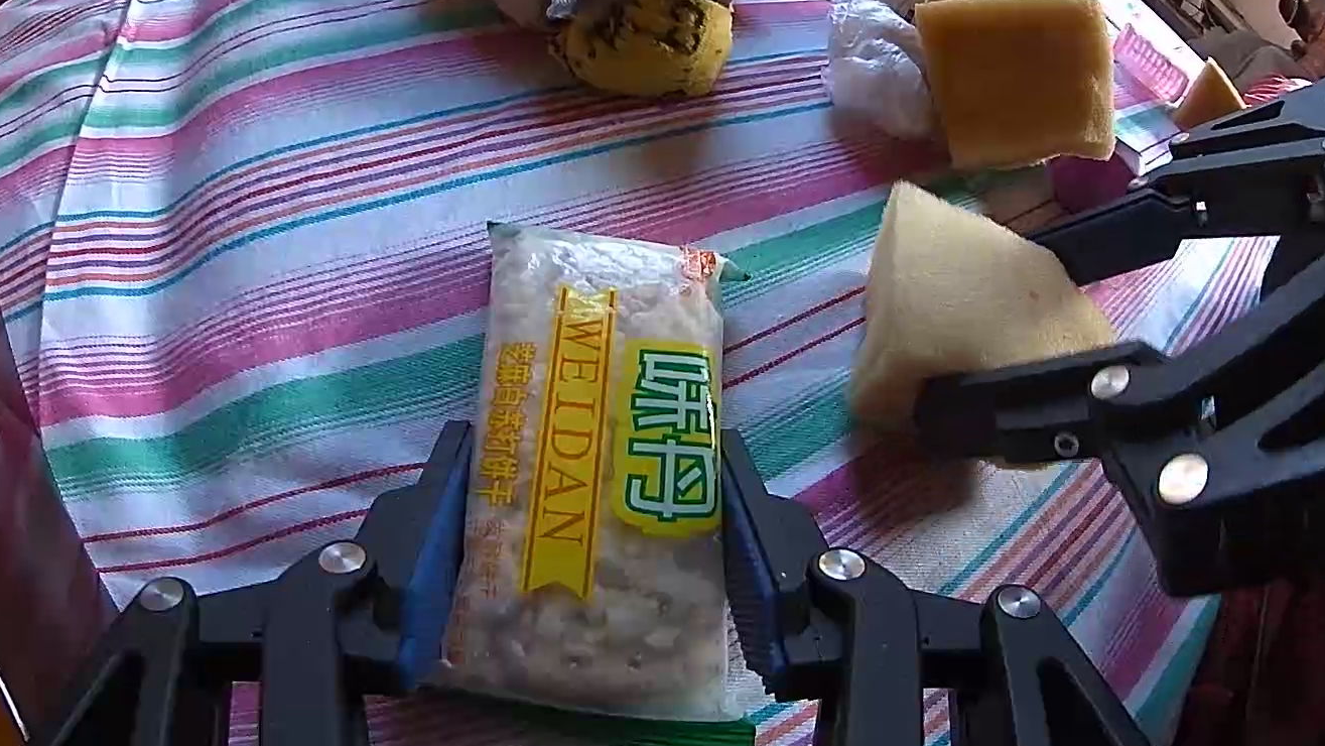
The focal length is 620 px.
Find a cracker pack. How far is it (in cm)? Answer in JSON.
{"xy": [593, 464], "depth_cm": 10.3}
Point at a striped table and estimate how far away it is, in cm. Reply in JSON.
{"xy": [241, 181], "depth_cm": 16.3}
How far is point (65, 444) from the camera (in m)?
0.11
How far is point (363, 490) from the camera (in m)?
0.12
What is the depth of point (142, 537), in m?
0.10
